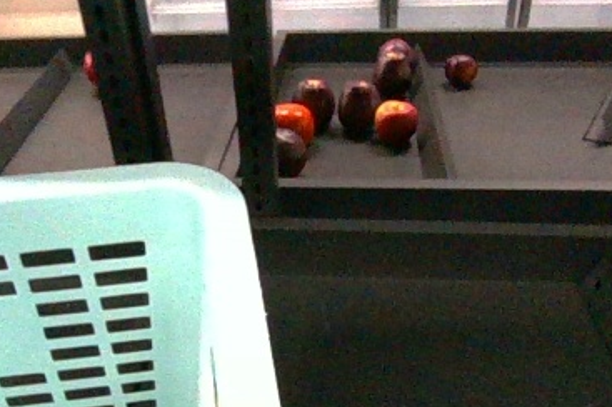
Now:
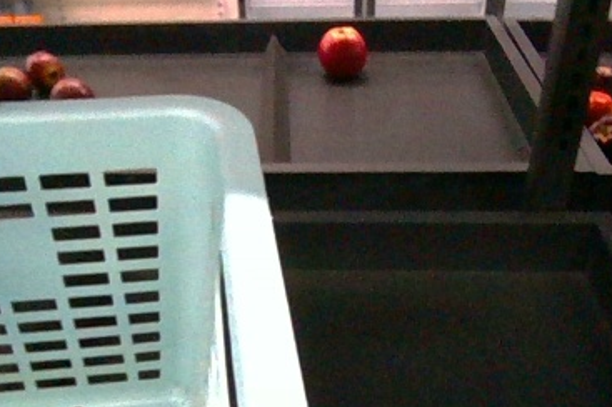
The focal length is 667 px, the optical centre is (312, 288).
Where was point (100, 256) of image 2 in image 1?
[90, 329]
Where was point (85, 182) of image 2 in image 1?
[69, 258]
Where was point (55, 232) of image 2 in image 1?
[40, 308]
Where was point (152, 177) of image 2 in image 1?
[140, 250]
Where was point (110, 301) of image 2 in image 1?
[102, 372]
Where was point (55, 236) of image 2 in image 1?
[41, 311]
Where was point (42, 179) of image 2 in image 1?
[23, 257]
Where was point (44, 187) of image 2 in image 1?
[25, 265]
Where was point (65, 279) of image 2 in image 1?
[53, 353]
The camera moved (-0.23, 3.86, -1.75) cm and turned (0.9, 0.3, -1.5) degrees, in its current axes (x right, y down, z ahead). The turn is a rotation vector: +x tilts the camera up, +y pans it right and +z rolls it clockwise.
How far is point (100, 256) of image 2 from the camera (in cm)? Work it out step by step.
Same point in image 1: (90, 329)
Lens distortion: small
With the camera's turn undone = (90, 329) rotated by (-0.9, -0.3, 1.5) degrees = (85, 334)
Parallax in y = 334 - 256 = 78 px
Pixels from centre = 334 - 288 = 46 px
Depth = (focal length · move down - pixels from centre · move ahead) / parallax = (667 · 3.86 - 46 · (-1.75)) / 78 = (2574.62 - (-80.5)) / 78 = 2655.12 / 78 = 34.0 cm
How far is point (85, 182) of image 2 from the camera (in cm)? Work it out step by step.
Same point in image 1: (69, 258)
Lens distortion: small
With the camera's turn undone = (69, 258) rotated by (-0.9, -0.3, 1.5) degrees = (66, 262)
Parallax in y = 262 - 182 = 80 px
Pixels from centre = 262 - 288 = -26 px
Depth = (focal length · move down - pixels from centre · move ahead) / parallax = (667 · 3.86 - (-26) · (-1.75)) / 80 = (2574.62 - 45.5) / 80 = 2529.12 / 80 = 31.6 cm
